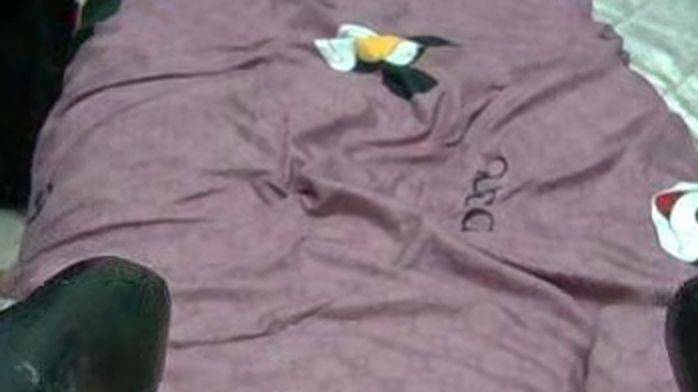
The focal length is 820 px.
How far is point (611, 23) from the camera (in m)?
0.806
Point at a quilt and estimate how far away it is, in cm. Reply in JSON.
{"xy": [385, 275], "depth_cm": 51.5}
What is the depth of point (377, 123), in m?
0.639
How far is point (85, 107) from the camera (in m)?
0.673
